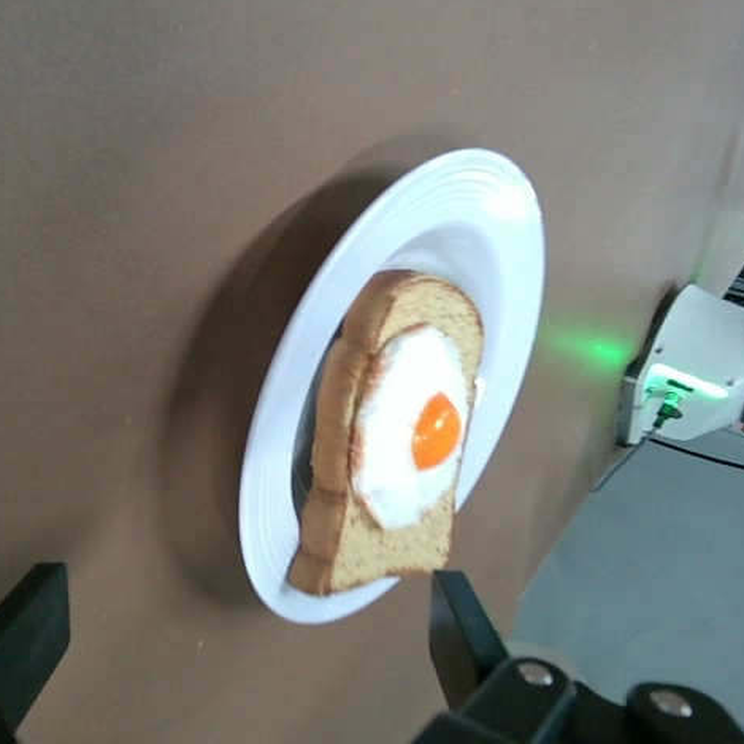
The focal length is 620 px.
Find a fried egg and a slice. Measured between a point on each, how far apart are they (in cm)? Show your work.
Fried egg: pixel (413, 411), depth ≈ 25.5 cm
Slice: pixel (345, 552), depth ≈ 24.7 cm
Gap in the image plane ≈ 6.3 cm
Depth gap = 25.5 − 24.7 = 0.8 cm
Total distance = √(gap in the image plane² + depth gap²) = √(6.3² + 0.8²) = 6.4 cm
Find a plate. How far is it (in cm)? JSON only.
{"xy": [459, 221], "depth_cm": 25.4}
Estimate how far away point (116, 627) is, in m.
0.235
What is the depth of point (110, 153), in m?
0.166
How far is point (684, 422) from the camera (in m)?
0.735
